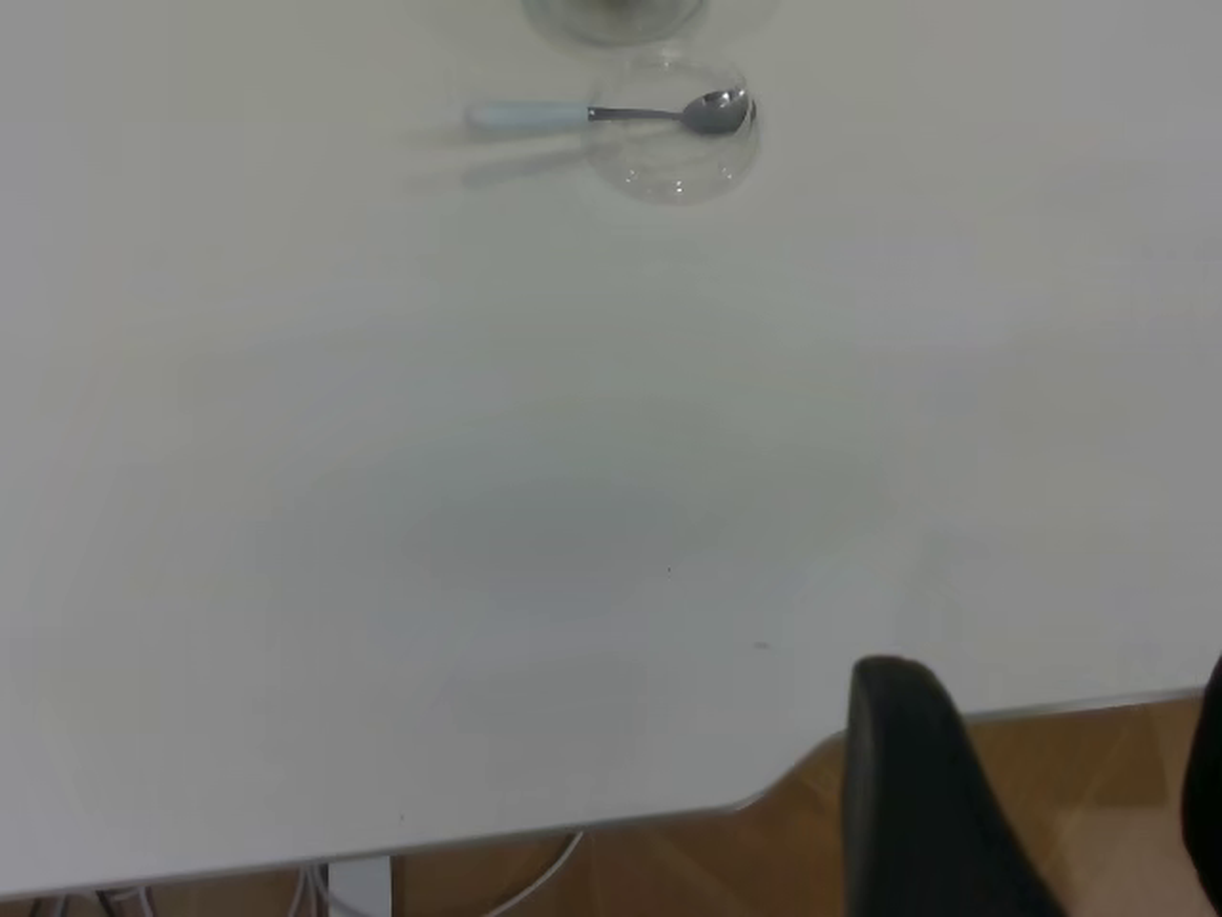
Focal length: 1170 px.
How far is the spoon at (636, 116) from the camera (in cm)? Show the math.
Actual size ≈ 13.9 cm
Opposite edges: (471, 126), (749, 110)
Size in pixels = sqrt((749 - 471)^2 + (126 - 110)^2) = 278 px
Distance from the camera = focal length * actual size / size in pixels = 1170 * 13.9 / 278 = 58.5 cm
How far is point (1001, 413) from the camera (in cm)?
52.5
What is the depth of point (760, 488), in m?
0.507
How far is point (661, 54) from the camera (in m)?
0.603
